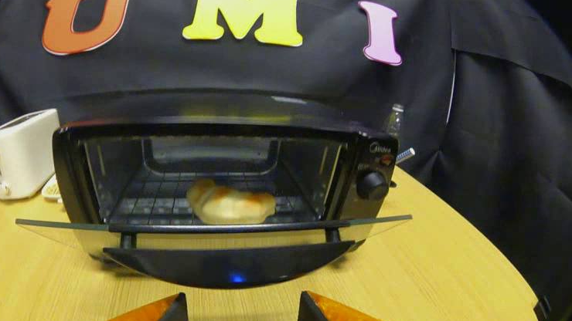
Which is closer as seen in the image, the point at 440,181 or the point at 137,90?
the point at 137,90

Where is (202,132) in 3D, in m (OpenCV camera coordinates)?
(-0.062, -0.026, 0.179)

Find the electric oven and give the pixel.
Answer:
(222,170)

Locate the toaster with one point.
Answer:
(19, 152)

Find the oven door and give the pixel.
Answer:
(214, 229)

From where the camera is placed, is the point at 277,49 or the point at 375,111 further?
the point at 375,111

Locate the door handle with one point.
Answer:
(229,264)

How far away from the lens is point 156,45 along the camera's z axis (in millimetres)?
503

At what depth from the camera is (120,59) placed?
0.477m

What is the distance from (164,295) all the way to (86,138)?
18.9cm

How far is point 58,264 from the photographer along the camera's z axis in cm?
17.4

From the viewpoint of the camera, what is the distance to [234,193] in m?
0.236

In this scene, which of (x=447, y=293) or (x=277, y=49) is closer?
(x=447, y=293)

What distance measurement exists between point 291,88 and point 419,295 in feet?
2.035

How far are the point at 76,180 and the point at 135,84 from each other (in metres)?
0.477

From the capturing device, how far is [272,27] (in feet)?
1.949

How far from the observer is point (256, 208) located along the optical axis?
9.24 inches

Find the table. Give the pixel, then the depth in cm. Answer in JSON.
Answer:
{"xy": [438, 274], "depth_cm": 27.5}

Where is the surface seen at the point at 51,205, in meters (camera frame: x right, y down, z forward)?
(-0.388, 0.067, 0.265)

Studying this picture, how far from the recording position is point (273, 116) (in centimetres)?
21.7

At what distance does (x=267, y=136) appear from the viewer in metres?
0.197

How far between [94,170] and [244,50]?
545 millimetres
